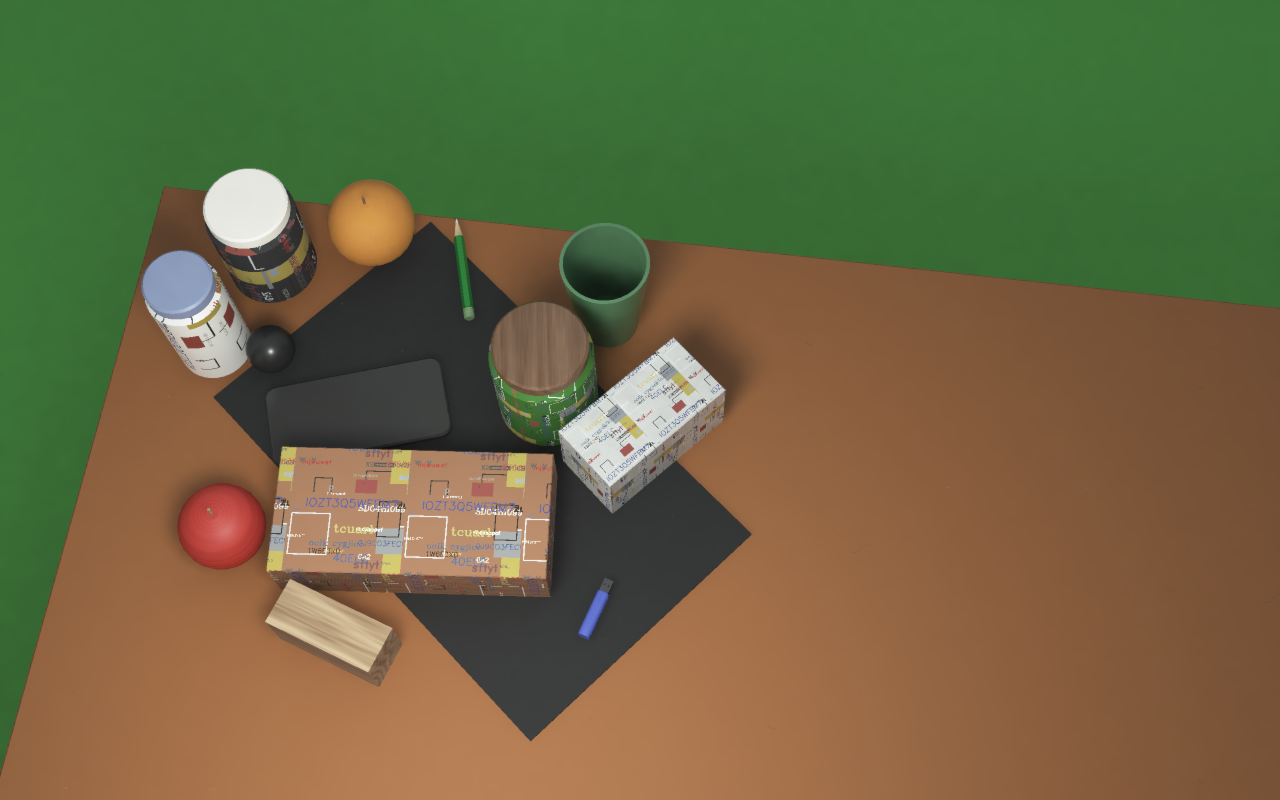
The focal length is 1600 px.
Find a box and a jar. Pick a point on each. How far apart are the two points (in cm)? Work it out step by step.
Box: at (414, 521), depth ≈ 130.7 cm
Jar: at (542, 370), depth ≈ 128.5 cm
Offset in the image plane ≈ 16.2 cm
Depth offset = 130.7 - 128.5 = 2.2 cm
Total distance = sqrt(offset in the image plane^2 + depth offset^2) = sqrt(16.2^2 + 2.2^2) = 16.3 cm
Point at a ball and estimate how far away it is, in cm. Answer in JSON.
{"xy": [270, 348], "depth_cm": 138.6}
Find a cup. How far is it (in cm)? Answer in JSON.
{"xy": [605, 277], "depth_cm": 141.9}
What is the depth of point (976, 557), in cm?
135.0
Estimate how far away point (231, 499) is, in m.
1.313
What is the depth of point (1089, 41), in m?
2.282
